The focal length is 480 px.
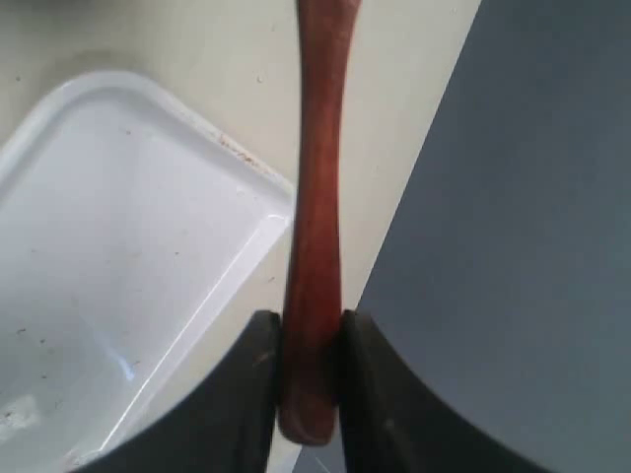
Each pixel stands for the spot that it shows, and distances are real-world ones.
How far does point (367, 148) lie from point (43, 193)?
24.2 cm

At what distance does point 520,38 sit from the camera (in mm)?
382

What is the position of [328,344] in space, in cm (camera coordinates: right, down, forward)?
(0.3, 2.7, 10.4)

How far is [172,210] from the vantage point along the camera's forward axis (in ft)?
0.844

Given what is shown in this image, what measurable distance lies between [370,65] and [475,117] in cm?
14.8

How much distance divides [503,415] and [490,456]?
0.514m

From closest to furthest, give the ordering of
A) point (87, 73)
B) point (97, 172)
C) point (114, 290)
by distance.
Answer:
point (87, 73)
point (97, 172)
point (114, 290)

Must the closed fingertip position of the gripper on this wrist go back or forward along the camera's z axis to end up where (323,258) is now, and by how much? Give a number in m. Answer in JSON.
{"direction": "back", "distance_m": 0.019}

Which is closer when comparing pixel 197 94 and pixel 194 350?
pixel 197 94

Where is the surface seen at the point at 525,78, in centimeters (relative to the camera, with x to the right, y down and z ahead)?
(16.8, -11.0, 38.9)

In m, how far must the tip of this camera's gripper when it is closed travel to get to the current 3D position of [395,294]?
0.444

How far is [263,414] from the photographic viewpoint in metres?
0.083

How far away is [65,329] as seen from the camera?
0.823ft

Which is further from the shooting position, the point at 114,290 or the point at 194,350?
the point at 194,350

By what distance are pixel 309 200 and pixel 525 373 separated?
1.506 feet

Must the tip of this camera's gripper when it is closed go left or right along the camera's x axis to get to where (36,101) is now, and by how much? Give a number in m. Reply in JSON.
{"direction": "left", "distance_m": 0.099}

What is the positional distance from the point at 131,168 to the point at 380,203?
0.284 m

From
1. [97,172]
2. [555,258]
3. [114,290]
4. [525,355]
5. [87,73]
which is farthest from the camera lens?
[525,355]

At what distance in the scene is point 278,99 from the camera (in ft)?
0.890

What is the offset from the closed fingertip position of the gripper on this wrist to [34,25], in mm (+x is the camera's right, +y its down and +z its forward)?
(-92, -95, 41)

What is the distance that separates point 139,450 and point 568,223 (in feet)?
1.361

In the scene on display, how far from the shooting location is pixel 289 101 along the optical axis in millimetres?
279

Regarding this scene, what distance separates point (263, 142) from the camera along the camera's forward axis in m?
0.283

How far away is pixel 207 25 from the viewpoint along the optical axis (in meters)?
0.210

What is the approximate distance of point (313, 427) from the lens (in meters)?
0.104

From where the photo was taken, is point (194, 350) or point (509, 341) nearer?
point (194, 350)

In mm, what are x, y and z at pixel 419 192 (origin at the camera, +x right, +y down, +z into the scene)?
(105, -23, 484)
